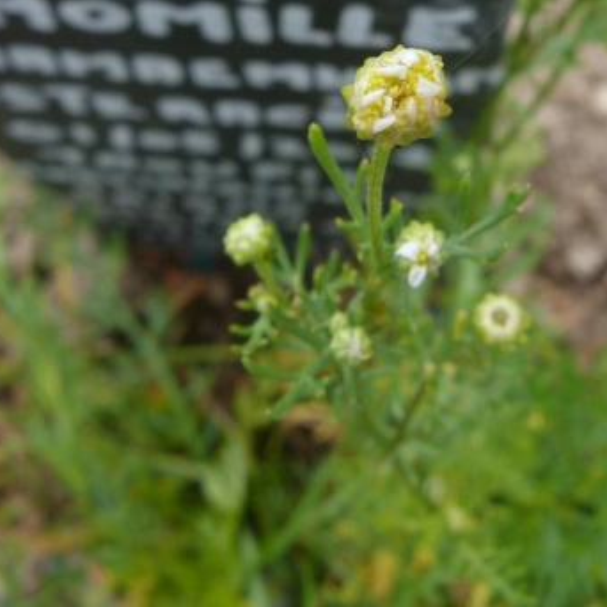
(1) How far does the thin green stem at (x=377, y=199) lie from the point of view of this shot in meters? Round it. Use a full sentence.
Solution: The distance between the camera and the thin green stem at (x=377, y=199) comes out to 0.15 m.
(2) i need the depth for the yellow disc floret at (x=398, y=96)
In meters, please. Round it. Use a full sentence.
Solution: The range from the camera to the yellow disc floret at (x=398, y=96) is 0.14 m.
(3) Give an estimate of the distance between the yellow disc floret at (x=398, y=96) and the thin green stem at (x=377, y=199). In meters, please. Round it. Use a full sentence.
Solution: The vector from the yellow disc floret at (x=398, y=96) to the thin green stem at (x=377, y=199) has a length of 0.01 m.
